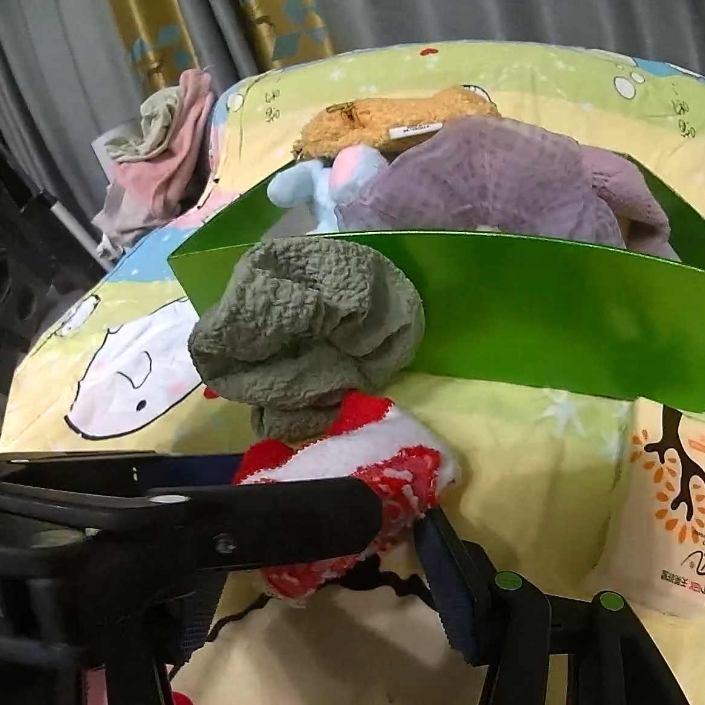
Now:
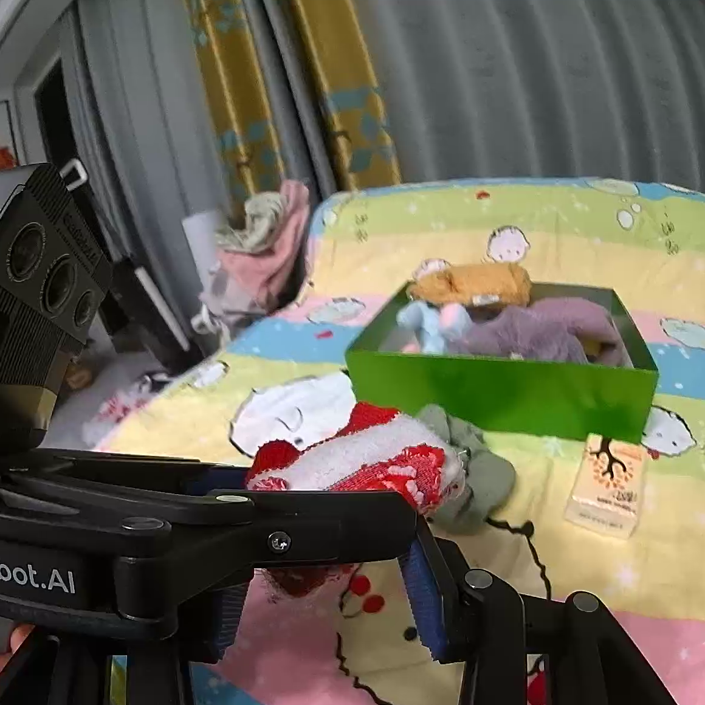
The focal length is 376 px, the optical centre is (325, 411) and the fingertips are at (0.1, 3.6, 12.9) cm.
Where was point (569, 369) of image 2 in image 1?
[597, 262]
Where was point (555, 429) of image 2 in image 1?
[565, 377]
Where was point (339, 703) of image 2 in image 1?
out of view
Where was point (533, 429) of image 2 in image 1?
[522, 376]
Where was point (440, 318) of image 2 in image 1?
[333, 173]
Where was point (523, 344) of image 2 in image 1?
[501, 206]
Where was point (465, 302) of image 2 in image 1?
[377, 140]
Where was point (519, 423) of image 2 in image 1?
[494, 363]
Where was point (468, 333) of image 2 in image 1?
[376, 184]
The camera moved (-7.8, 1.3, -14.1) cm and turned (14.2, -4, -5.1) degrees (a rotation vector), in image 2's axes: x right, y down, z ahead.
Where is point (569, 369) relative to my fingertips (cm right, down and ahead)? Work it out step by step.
Same point in image 1: (597, 262)
Lens distortion: large, but it mostly cancels out here
Without the rotation = (597, 262) rotated by (-14.2, 4, 5.1) degrees = (630, 382)
Parallax in x = 630 − 569 = 61 px
Pixels from centre = 630 − 325 = 305 px
Depth = (focal length × move right − pixels from centre × move ahead) ÷ parallax = (376 × (-7.8) − 305 × (-14.1)) ÷ 61 = (-2932.8 − (-4300.5)) ÷ 61 = 1367.7 ÷ 61 = 22.4 cm
Right of the camera ≈ 17.2 cm
Down from the camera ≈ -3.0 cm
Offset = (right, down, depth) − fingertips = (17.2, -3.0, 22.4) − (0.1, 3.6, 12.9) = (17.1, -6.6, 9.5) cm
If I closed now, would that point be between the fingertips? no
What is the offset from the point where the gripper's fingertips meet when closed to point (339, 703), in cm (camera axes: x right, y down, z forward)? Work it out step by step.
Same point in image 1: out of view, so can't triangulate
Depth by eye ≈ 14.5 cm
Right of the camera ≈ 0.7 cm
Down from the camera ≈ 14.5 cm
Offset = (right, down, depth) − fingertips = (0.7, 14.5, 14.5) − (0.1, 3.6, 12.9) = (0.6, 10.9, 1.6) cm
If I closed now, would that point be between the fingertips? no
